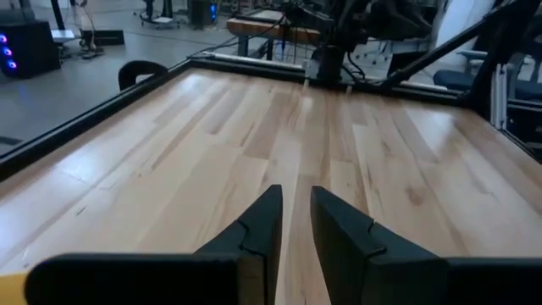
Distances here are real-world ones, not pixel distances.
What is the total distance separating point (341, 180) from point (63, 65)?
356.4cm

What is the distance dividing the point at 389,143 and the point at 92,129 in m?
0.452

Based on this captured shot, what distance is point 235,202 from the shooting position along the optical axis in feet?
0.971

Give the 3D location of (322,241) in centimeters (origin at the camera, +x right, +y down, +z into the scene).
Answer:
(1.6, 2.8, 8.9)

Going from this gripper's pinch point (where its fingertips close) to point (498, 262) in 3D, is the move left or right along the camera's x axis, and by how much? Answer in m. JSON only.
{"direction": "right", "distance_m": 0.019}

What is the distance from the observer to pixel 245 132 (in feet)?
1.396

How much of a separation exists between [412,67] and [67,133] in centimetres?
69.4

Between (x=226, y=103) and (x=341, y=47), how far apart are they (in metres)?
0.325

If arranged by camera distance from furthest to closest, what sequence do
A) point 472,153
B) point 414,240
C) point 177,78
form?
point 177,78, point 472,153, point 414,240

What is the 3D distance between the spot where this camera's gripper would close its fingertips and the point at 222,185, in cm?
22.0

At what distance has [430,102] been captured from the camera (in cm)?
64.1

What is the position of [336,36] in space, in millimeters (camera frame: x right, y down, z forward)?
(147, -275, 631)

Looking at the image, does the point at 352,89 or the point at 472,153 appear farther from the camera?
the point at 352,89

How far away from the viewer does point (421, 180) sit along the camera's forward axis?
0.365m

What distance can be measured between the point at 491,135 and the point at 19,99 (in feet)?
9.649

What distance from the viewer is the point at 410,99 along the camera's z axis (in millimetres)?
646

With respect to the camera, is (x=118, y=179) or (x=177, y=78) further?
(x=177, y=78)

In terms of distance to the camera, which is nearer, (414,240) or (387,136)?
(414,240)

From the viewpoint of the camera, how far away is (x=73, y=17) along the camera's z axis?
134.31 inches

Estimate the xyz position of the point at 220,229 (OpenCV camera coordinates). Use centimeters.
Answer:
(-5.1, 7.1, 26.4)

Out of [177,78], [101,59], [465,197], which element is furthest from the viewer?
[101,59]

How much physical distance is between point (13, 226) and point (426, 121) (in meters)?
0.624

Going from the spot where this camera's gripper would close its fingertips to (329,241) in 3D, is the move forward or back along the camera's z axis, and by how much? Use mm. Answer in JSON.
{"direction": "back", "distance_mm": 27}

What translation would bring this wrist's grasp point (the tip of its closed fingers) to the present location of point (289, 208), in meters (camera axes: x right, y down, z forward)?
(0.007, 0.039, 0.187)

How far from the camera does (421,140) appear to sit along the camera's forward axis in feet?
1.529

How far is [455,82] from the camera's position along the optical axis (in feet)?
4.878

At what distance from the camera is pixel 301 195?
0.317m
